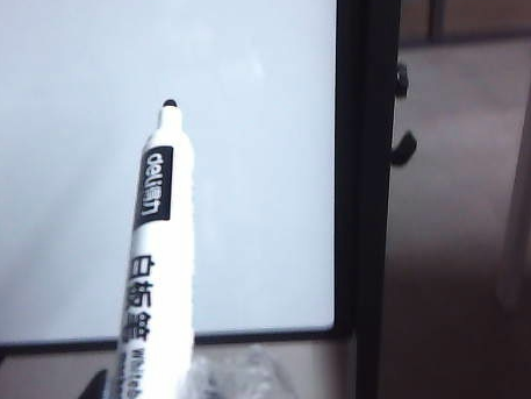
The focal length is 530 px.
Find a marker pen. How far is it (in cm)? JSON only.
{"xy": [156, 337], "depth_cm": 9.9}
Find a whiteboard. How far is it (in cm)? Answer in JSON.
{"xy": [14, 36], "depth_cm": 35.5}
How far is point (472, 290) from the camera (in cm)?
140.3
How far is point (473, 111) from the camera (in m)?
2.274
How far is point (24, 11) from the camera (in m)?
0.347
